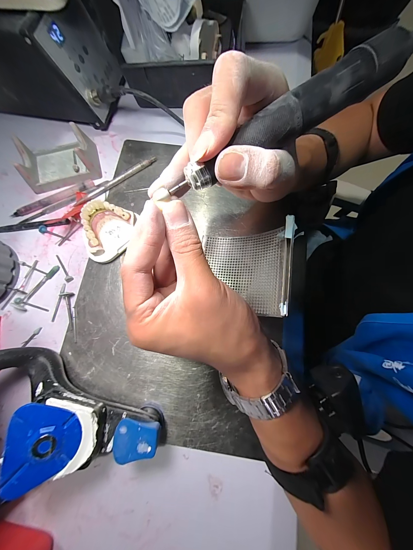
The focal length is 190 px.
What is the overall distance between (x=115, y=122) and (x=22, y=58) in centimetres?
11.2

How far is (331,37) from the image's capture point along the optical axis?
0.363 m

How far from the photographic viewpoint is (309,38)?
0.367 meters

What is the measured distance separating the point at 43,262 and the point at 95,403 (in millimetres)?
196

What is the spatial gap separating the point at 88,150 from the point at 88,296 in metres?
0.207

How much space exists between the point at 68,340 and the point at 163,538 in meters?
0.227

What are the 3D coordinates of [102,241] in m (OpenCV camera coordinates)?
(-0.139, -0.045, 0.260)

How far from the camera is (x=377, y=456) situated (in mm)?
346

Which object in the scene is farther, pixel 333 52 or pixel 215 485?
pixel 333 52

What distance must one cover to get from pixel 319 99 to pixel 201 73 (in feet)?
0.824

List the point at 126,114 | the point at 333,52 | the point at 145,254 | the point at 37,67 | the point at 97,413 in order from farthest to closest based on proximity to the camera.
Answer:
the point at 333,52 → the point at 126,114 → the point at 37,67 → the point at 97,413 → the point at 145,254

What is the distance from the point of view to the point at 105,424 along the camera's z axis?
199mm

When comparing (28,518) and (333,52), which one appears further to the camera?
(333,52)

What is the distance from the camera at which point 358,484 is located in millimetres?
161

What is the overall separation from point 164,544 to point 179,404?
12.1cm

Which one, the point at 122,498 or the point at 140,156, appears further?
the point at 140,156

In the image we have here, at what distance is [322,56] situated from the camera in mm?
382

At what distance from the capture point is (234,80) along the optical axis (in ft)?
0.317

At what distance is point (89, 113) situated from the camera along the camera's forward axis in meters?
0.285

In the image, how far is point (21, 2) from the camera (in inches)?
8.12

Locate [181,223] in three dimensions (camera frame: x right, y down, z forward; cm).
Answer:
(-1.6, -3.3, 12.5)

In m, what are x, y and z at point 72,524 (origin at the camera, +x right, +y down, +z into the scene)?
(-0.135, 0.252, 0.197)

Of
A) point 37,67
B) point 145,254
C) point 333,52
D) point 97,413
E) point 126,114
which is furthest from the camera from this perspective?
point 333,52
